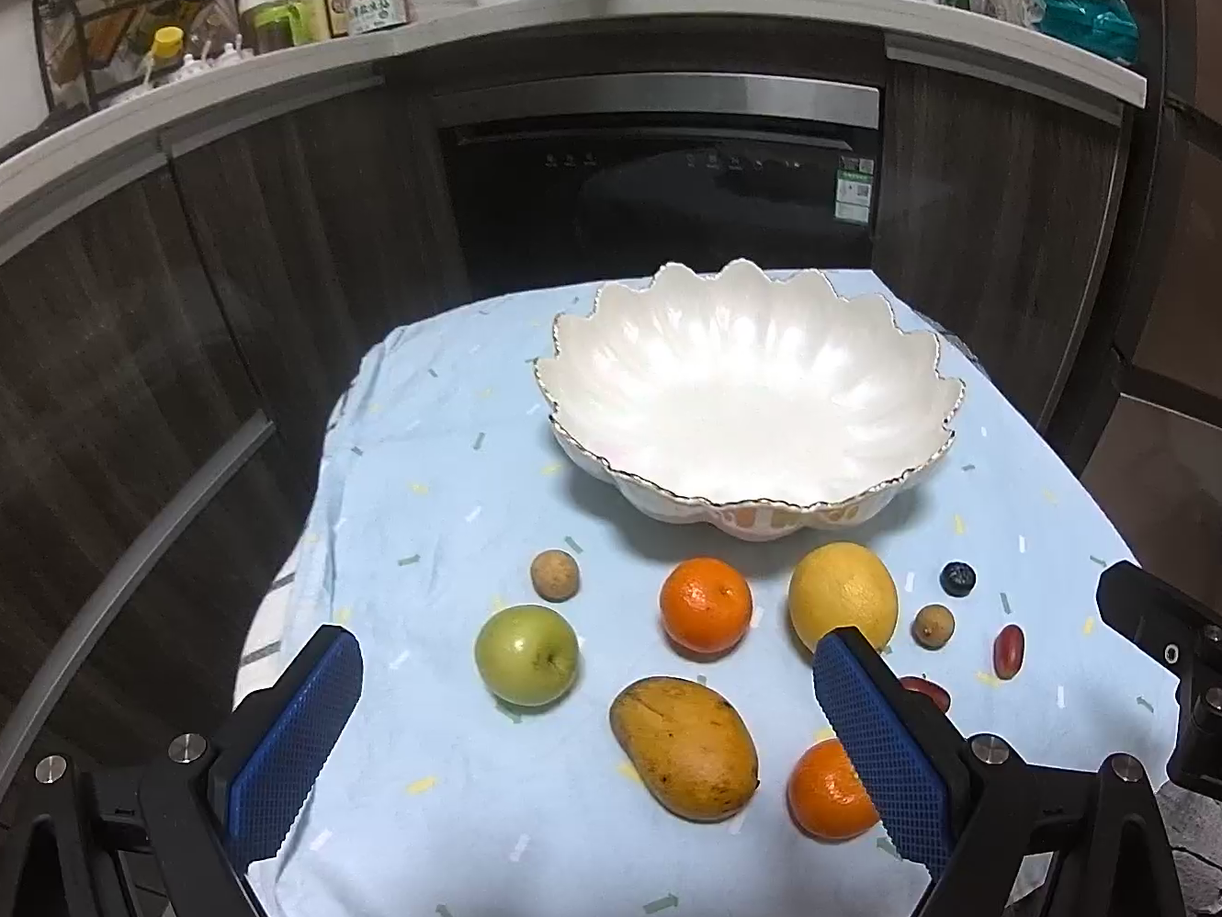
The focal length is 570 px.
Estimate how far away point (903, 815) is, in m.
0.07
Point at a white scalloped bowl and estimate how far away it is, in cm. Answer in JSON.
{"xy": [744, 390], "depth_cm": 42.0}
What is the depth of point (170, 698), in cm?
47.3
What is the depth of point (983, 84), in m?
0.39
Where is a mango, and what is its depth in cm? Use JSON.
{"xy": [682, 746], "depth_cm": 20.5}
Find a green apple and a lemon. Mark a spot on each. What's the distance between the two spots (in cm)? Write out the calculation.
Green apple: at (525, 656), depth ≈ 23.6 cm
Lemon: at (843, 596), depth ≈ 23.2 cm
Gap across the image ≈ 14.5 cm
Depth gap = 23.6 - 23.2 = 0.4 cm
Straight-line distance = √(gap across the image² + depth gap²) = √(14.5² + 0.4²) = 14.5 cm
